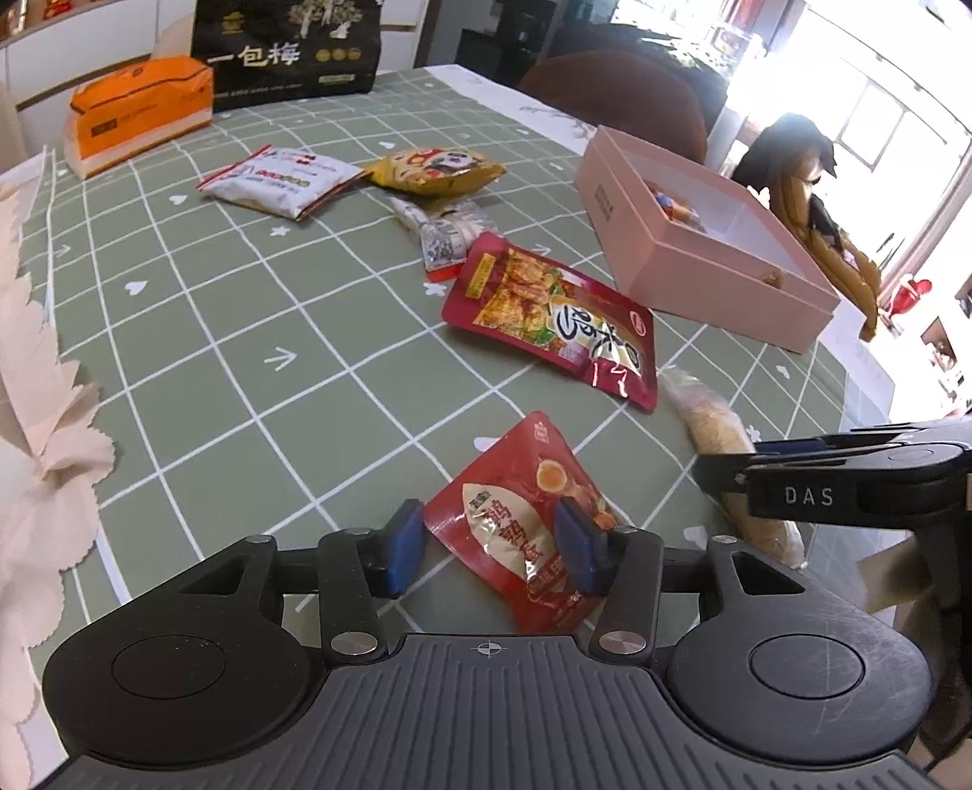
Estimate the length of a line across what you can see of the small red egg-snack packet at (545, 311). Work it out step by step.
True size ≈ 12.3 cm
Opposite edges: (459, 273), (654, 359)
Size in pixels = √((654 − 459)² + (359 − 273)²) = 213 px
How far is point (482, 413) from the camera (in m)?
0.207
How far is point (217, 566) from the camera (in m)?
0.078
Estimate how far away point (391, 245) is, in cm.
26.6
